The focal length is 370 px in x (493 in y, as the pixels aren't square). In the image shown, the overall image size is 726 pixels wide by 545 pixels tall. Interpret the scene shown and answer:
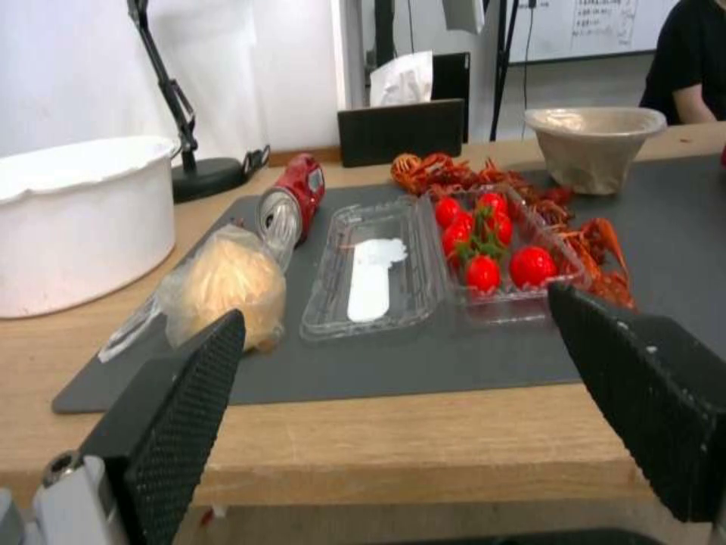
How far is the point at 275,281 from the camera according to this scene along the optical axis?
11.07 inches

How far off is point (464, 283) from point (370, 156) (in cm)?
43.0

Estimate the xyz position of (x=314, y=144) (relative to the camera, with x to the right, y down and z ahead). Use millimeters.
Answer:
(-98, -210, 769)

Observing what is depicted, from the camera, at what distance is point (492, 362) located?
0.243m

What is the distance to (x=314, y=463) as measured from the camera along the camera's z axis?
19.6 centimetres

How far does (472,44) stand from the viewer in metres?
2.548

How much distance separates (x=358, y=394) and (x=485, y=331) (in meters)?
0.101

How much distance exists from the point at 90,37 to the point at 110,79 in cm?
6.4

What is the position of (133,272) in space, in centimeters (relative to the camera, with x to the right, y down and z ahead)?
(-23.5, -0.6, 38.4)

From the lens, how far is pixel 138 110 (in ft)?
2.625

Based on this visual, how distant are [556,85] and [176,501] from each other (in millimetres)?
3264

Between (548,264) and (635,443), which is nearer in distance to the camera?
(635,443)

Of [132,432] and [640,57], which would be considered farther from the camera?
[640,57]

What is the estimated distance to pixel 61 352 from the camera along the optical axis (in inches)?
11.80

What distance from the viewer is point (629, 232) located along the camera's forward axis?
37.8cm

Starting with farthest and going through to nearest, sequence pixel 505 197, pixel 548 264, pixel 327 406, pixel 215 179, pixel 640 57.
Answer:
pixel 640 57, pixel 215 179, pixel 505 197, pixel 548 264, pixel 327 406

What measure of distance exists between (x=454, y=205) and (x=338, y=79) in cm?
44.7

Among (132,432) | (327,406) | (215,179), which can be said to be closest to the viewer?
(132,432)

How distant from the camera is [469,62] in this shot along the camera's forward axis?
2.499 m

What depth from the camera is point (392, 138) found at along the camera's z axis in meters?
0.686

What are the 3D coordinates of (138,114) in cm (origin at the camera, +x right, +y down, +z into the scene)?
(-48.4, -26.9, 80.4)

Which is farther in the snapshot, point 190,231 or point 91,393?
point 190,231

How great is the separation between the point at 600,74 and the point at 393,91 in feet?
9.088
